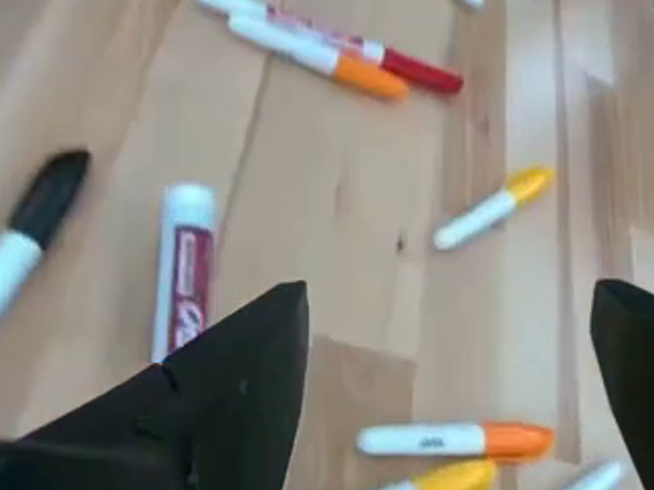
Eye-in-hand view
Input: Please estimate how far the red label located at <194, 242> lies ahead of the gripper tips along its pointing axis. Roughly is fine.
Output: The forward distance from the fingertips along the gripper's axis to the red label located at <194, 242> is 110 millimeters.
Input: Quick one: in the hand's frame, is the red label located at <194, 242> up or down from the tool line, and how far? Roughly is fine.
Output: For the arm to point straight at the red label located at <194, 242>, its up/down shift in the gripper's own frame is 36 millimeters down.
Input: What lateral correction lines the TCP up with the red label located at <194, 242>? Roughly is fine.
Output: The side-to-side move that centers the gripper on the red label located at <194, 242> is 81 millimeters left.
